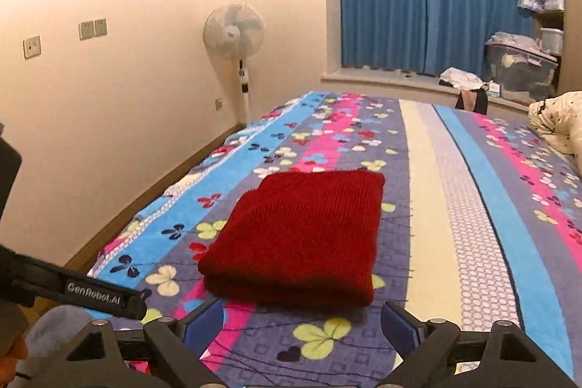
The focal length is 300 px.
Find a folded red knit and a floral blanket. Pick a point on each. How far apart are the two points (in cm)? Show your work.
Folded red knit: pixel (301, 241), depth: about 44.3 cm
Floral blanket: pixel (487, 213), depth: about 64.2 cm
Difference in the image plane: about 45.9 cm
Depth difference = 64.2 - 44.3 = 19.9 cm
Total distance = sqrt(difference in the image plane^2 + depth difference^2) = sqrt(45.9^2 + 19.9^2) = 50.0 cm
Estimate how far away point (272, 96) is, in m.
2.270
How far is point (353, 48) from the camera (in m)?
2.456
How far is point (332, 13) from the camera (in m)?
2.004
